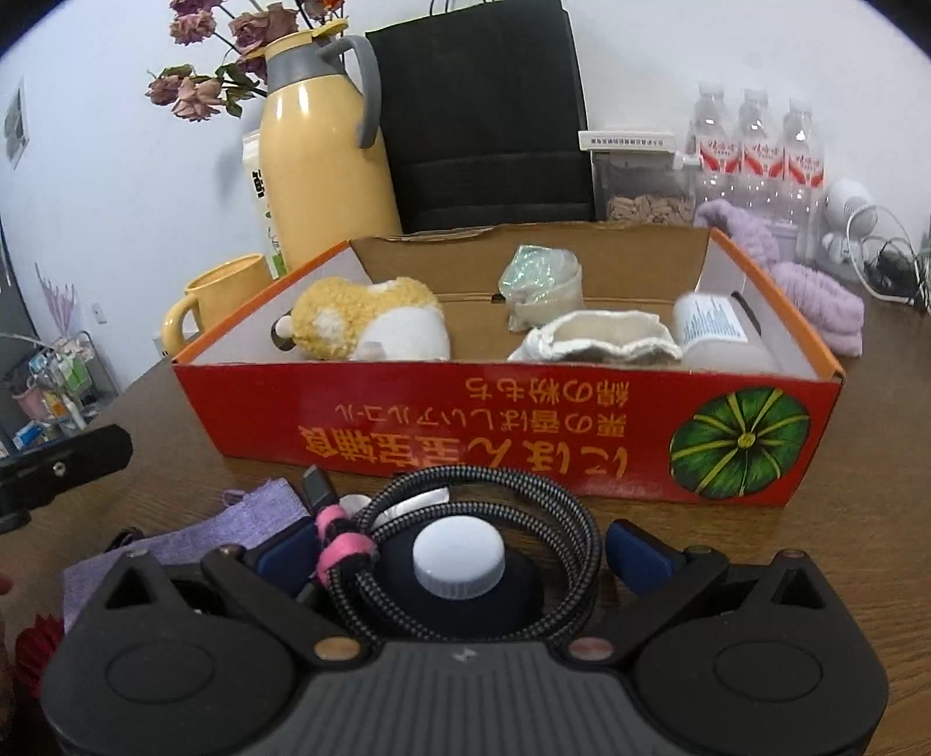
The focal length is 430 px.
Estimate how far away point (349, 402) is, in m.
0.180
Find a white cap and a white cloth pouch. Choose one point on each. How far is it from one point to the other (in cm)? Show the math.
White cap: at (457, 552), depth ~ 13.1 cm
White cloth pouch: at (622, 337), depth ~ 14.6 cm
Gap in the image plane ~ 9.2 cm
Depth gap = 14.6 - 13.1 = 1.5 cm
Straight-line distance = sqrt(gap in the image plane**2 + depth gap**2) = sqrt(9.2**2 + 1.5**2) = 9.3 cm
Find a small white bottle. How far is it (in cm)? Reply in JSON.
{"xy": [713, 329], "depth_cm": 15.8}
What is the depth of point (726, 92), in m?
0.344
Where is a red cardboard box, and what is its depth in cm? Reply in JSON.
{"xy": [674, 434], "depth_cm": 14.8}
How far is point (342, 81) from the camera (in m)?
0.327
